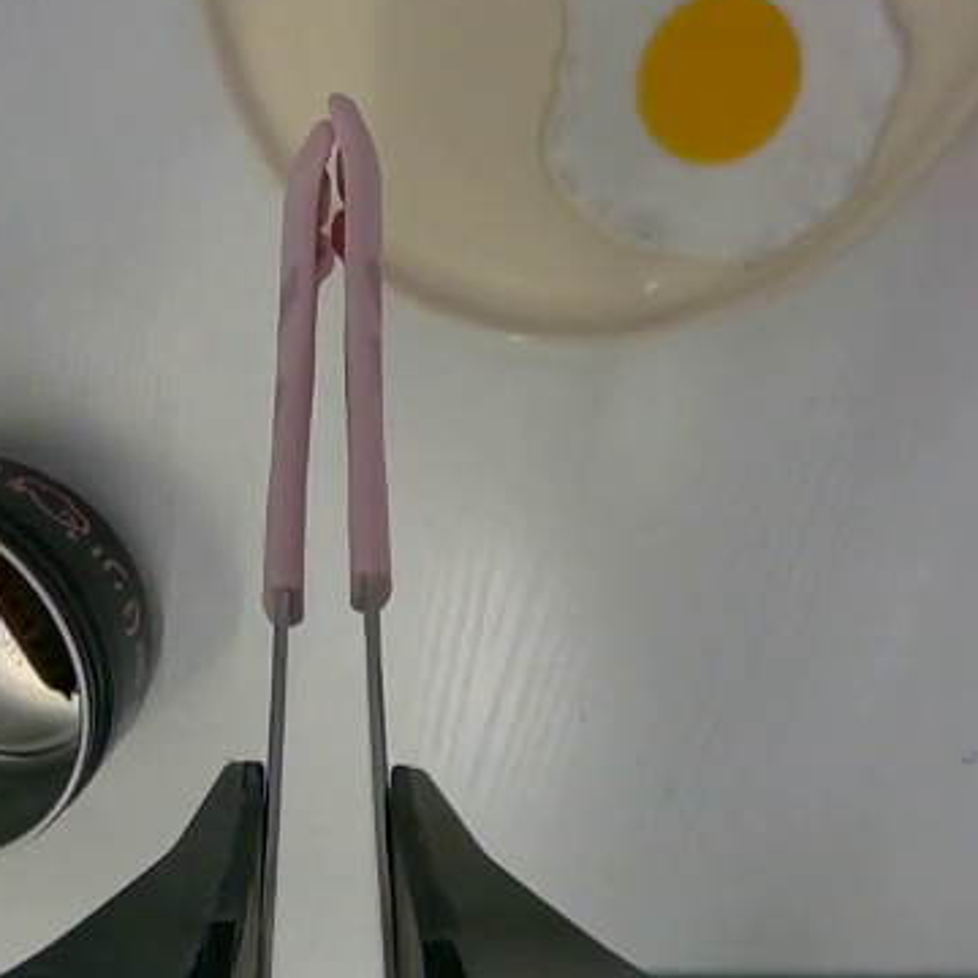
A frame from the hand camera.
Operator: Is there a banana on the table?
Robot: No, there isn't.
Operator: In the approach direction, what's the distance between the fingertips and the fried egg at 723,93?
Robot: 7.8 inches
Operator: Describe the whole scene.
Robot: A gripper holds a pair of tongs with pink tips and thin metal rods over a white tabletop. At the top, a fried egg with a bright yolk sits on a cream plate that is partly out of view. On the left, a dark round container with light markings and a shiny metallic inside is partly cut off by the edge.
Operator: Am I, at my fingertips, closer than 4 inches to the cream plate at 468,153?
Robot: nope
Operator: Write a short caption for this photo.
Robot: Pink-tipped tongs near a fried egg on a plate
Operator: teleop check: sideways distance from claw to the fried egg at 723,93?
Robot: right by 3.9 inches
